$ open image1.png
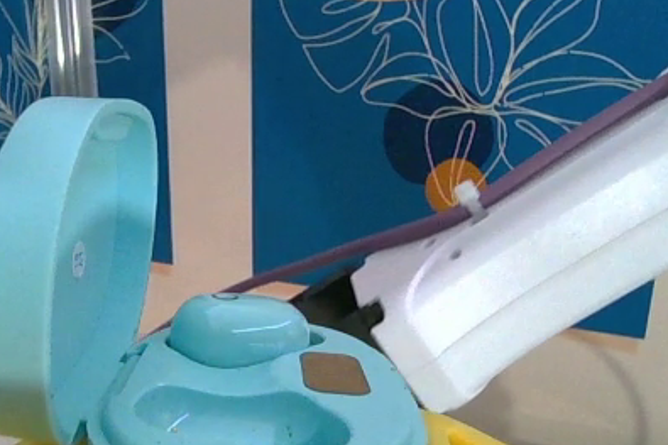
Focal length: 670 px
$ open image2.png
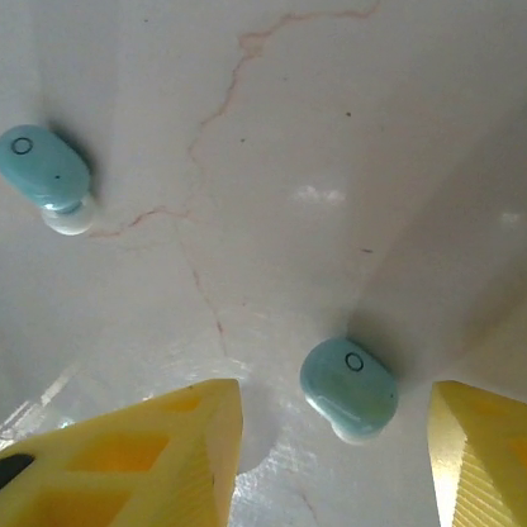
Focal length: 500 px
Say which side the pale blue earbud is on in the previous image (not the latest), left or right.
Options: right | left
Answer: left
